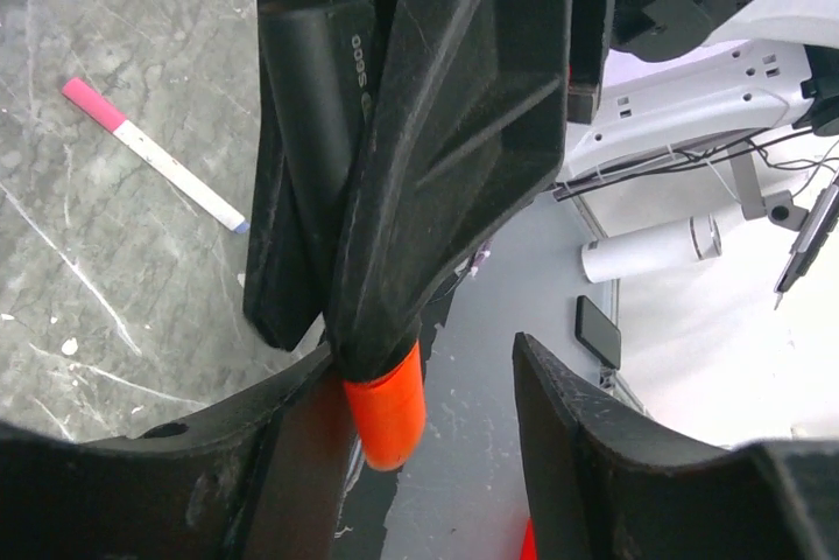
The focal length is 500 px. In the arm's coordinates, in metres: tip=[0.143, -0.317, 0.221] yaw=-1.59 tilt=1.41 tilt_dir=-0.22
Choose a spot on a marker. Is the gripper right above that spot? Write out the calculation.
Marker: at (77, 92)
Spot straight below the gripper: (136, 413)
Offset right in the picture ≈ -0.077 m
Offset up in the picture ≈ 0.163 m
Picture right, in the arm's axes = (cos(yaw), sin(yaw)) = (cos(-1.59), sin(-1.59)) = (-0.019, -1.000)
Picture up, in the arm's axes = (-sin(yaw), cos(yaw)) = (1.000, -0.019)
Move = offset right × picture right + offset up × picture up = -0.077 × (-0.019, -1.000) + 0.163 × (1.000, -0.019) = (0.164, 0.074) m
New position = tip + move = (0.143, -0.317) + (0.164, 0.074) = (0.307, -0.243) m
Length of the move = √(0.164² + 0.074²) = 0.180 m
Lined up (within 0.02 m)? 0.180 ≥ 0.02, so no
